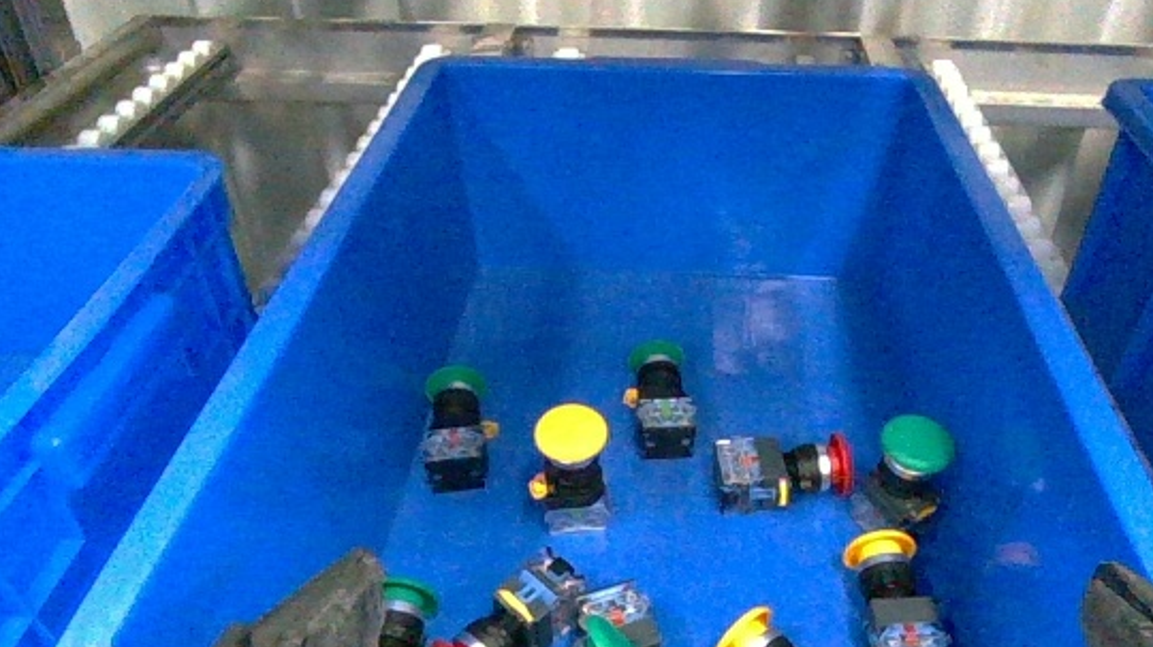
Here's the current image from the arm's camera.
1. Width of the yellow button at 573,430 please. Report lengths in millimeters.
Approximately 41 millimeters
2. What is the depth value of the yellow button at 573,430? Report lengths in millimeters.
Approximately 484 millimeters
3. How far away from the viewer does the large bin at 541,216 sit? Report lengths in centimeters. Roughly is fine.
Approximately 67 centimeters
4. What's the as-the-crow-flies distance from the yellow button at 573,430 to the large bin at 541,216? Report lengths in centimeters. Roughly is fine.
Approximately 25 centimeters
